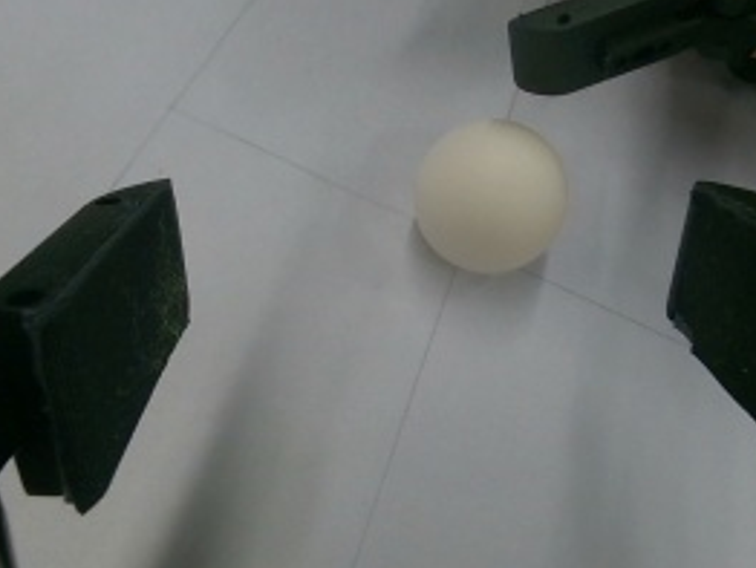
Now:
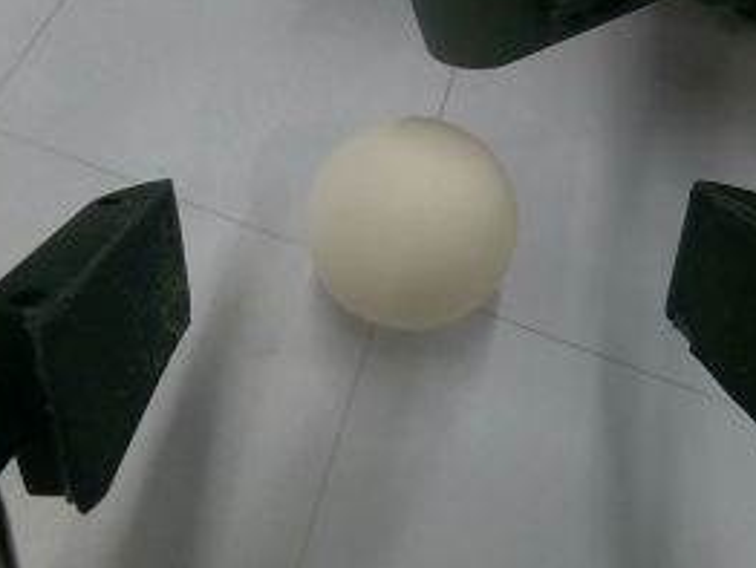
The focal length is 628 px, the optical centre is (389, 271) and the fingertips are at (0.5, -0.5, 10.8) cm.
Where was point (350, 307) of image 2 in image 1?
[444, 253]
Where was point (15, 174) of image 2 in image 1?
[200, 146]
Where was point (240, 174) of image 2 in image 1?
[358, 159]
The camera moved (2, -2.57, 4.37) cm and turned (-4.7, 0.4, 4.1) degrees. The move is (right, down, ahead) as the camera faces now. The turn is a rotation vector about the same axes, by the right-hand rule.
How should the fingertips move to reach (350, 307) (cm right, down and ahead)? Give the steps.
Same point in image 1: (444, 253)
Lens distortion: small
Without the rotation = (444, 253) rotated by (4.7, -0.4, -4.1) degrees = (437, 198)
Disparity in y = 198 − 307 = -109 px
Pixels from centre = 198 − 271 = -73 px
Depth = (focal length × move down − pixels from centre × move ahead) ÷ disparity = (628 × (-2.57) − (-73) × 4.37) ÷ (-109) = (-1613.96 − (-319.01)) ÷ (-109) = -1294.95 ÷ (-109) = 11.9 cm
Right of the camera = (x − centre x) × depth ÷ focal length = (350 − 389) × 11.9 ÷ 628 = -0.7 cm
Down from the camera = (y − centre y) × depth ÷ focal length = (307 − 271) × 11.9 ÷ 628 = 0.7 cm
From the fingertips = (right, down, depth) − fingertips = (-0.7, 0.7, 11.9) − (0.5, -0.5, 10.8) = (-1.2, 1.2, 1.1) cm
Is that point where the fingertips would close? maybe
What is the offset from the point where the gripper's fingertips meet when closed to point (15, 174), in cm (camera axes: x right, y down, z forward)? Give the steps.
Same point in image 1: (200, 146)
Lens distortion: small
Without the rotation = (200, 146) rotated by (4.7, -0.4, -4.1) degrees = (181, 106)
Disparity in x = 181 − 15 = 166 px
Pixels from centre = 181 − 389 = -208 px
Depth = (focal length × move right − pixels from centre × move ahead) ÷ disparity = (628 × 2 − (-208) × 4.37) ÷ 166 = (1256 − (-908.96)) ÷ 166 = 2164.96 ÷ 166 = 13.0 cm
Right of the camera = (x − centre x) × depth ÷ focal length = (15 − 389) × 13.0 ÷ 628 = -7.7 cm
Down from the camera = (y − centre y) × depth ÷ focal length = (174 − 271) × 13.0 ÷ 628 = -2.0 cm
From the fingertips = (right, down, depth) − fingertips = (-7.7, -2.0, 13.0) − (0.5, -0.5, 10.8) = (-8.2, -1.5, 2.2) cm
Is that point where the fingertips would close? no
